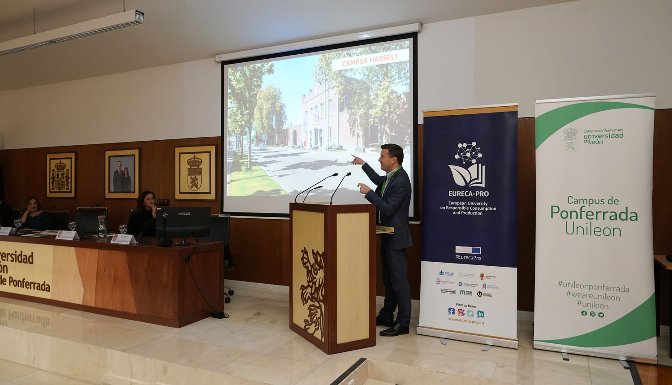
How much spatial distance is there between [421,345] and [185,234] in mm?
2443

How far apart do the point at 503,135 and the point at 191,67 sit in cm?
437

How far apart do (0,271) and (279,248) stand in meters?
3.41

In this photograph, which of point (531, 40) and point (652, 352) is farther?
point (531, 40)

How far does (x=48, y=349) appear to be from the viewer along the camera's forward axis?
369cm

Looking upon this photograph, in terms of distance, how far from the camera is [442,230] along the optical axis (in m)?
3.77

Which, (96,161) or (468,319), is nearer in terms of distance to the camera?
(468,319)

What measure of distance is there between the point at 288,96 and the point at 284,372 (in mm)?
3474

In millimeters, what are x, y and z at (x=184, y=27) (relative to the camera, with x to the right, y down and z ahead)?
(-1735, -1886, 4824)

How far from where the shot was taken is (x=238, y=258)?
5664 millimetres

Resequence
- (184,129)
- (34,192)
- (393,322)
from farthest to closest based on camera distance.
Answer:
(34,192) > (184,129) > (393,322)

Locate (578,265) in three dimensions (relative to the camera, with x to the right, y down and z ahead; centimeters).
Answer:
(194, 59, 338)

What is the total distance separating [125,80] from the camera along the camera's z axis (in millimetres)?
6535

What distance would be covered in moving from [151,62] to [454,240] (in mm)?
4936

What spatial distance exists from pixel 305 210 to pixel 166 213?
1407mm

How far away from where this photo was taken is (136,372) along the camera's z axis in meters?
3.29

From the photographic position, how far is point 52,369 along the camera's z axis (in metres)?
3.66

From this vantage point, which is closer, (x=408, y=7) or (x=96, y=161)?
(x=408, y=7)

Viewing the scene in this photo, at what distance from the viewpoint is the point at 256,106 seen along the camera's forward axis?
220 inches

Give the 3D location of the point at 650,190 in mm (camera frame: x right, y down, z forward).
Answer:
(2424, -17, 3248)

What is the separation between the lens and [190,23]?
15.5ft

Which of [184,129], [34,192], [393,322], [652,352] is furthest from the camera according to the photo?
[34,192]

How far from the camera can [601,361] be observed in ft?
10.6
